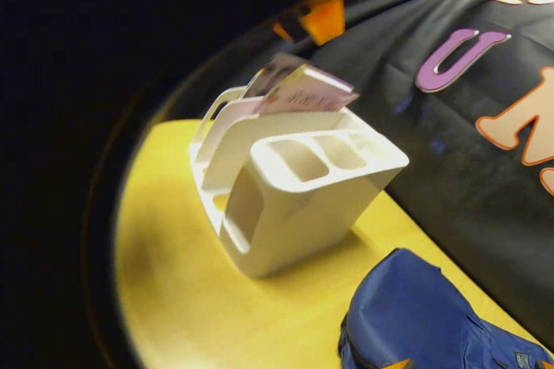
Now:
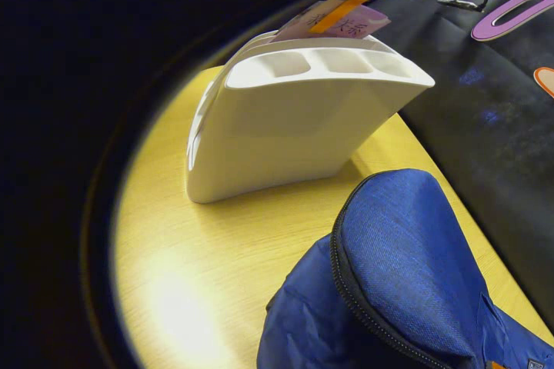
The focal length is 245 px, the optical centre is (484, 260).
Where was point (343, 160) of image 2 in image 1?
[347, 229]
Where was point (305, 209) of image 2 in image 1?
[335, 270]
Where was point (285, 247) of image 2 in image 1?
[332, 300]
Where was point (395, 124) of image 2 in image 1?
hidden
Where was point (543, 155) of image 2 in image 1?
[493, 194]
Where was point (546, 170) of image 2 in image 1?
[497, 205]
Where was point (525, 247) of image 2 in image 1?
[493, 269]
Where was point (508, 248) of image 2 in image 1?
[480, 273]
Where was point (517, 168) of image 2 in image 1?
[474, 208]
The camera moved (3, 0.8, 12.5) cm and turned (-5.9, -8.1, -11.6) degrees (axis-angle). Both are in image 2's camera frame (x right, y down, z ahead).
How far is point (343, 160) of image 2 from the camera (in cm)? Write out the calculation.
Same point in image 1: (347, 229)
Lens distortion: too large to triangulate
Depth ≈ 25.6 cm
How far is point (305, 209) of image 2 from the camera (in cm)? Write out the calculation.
Same point in image 1: (335, 270)
Lens distortion: too large to triangulate
Depth ≈ 21.7 cm
